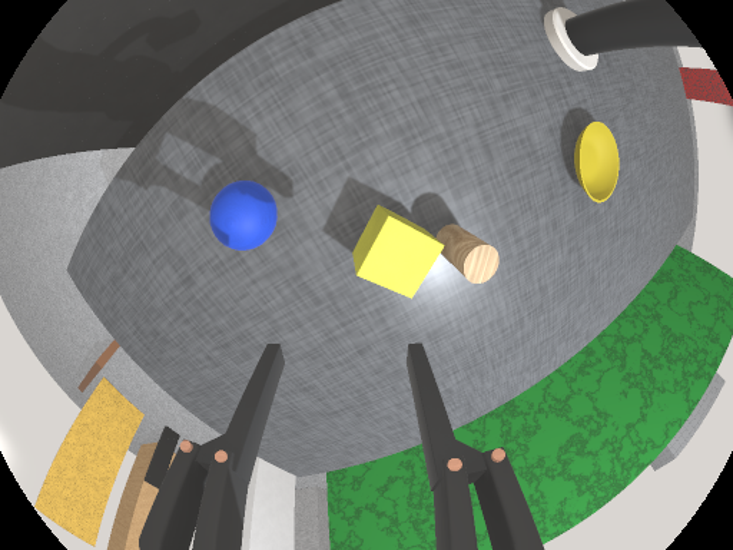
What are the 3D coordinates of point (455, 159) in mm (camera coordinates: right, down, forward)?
(83, -107, 209)

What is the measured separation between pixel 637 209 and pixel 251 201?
1.908 ft

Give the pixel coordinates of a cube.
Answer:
[395,252]

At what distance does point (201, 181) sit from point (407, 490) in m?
0.695

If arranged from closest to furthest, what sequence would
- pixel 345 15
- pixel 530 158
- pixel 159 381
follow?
pixel 345 15 < pixel 530 158 < pixel 159 381

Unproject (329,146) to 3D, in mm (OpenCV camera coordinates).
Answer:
(-31, -109, 194)

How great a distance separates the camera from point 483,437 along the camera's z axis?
0.468m

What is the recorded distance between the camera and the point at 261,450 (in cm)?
38.6

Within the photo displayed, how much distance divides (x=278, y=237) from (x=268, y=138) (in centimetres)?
9.1

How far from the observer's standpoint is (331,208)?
8.57 inches

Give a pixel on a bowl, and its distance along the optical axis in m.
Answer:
[597,161], 0.211 m

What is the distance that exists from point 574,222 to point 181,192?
46.0 centimetres

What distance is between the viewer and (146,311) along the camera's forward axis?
236 millimetres

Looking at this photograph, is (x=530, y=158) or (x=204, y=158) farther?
(x=530, y=158)

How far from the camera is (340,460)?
1.379ft

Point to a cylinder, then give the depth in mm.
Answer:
[468, 254], 181 mm

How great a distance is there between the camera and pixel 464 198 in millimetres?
226

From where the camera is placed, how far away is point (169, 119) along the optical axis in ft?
0.514

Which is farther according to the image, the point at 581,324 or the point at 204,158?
the point at 581,324

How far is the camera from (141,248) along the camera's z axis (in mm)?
204

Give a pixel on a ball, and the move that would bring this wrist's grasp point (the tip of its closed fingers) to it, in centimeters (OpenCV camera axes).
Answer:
[244, 215], offset (-7.4, -8.1, 4.0)
